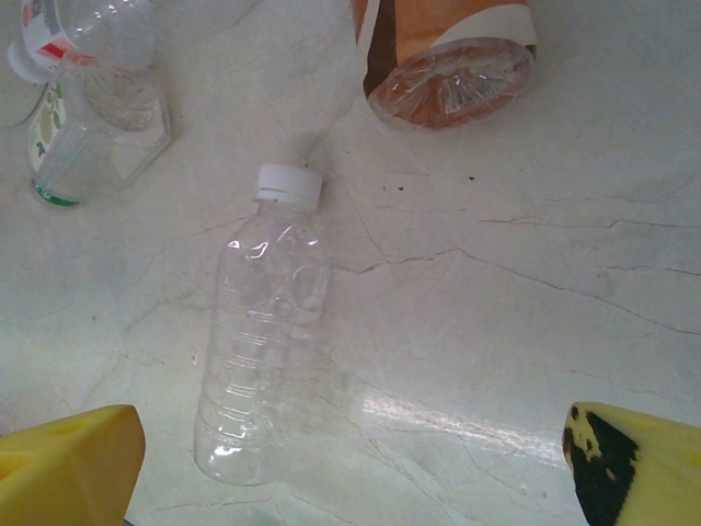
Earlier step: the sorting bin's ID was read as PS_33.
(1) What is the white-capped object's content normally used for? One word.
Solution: Drinking
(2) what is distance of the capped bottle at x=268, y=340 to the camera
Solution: Roughly 0.253 m from the viewpoint.
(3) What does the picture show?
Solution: A clear plastic bottle with a white cap lies on a pale marbled surface between two yellow gripper fingers, with other plastic bottles near the top edge.
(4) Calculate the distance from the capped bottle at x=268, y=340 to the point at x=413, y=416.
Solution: roughly 0.094 m
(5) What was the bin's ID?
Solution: The bin's ID was PS_33.
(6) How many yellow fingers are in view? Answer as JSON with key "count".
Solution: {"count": 2}
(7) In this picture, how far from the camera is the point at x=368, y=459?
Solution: About 0.227 m.
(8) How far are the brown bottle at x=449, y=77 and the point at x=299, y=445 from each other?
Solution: Roughly 0.211 m.
